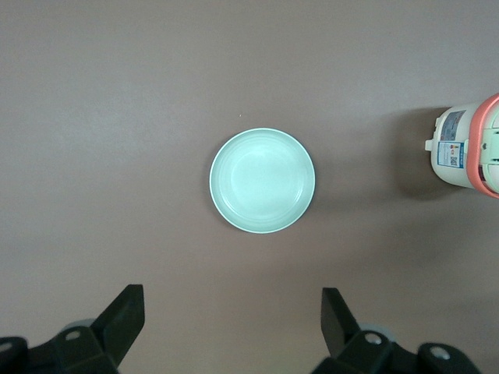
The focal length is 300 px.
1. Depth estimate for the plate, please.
55.7 cm
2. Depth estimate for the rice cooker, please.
43.9 cm
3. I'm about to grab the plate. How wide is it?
18.9 cm
